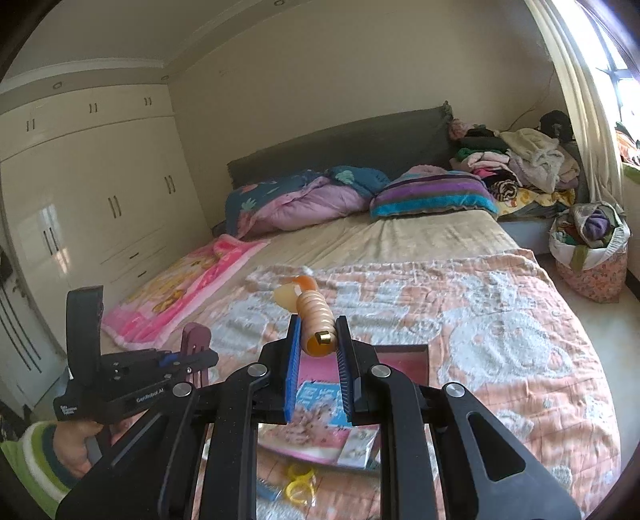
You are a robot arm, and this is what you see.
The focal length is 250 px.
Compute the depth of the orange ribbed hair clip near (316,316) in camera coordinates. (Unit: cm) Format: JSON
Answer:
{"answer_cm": 12.5}
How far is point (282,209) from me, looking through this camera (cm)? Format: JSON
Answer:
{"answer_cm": 137.6}
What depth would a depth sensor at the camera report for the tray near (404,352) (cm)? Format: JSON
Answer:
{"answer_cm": 38.9}
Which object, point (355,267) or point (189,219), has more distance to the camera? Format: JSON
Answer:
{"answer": "point (189,219)"}
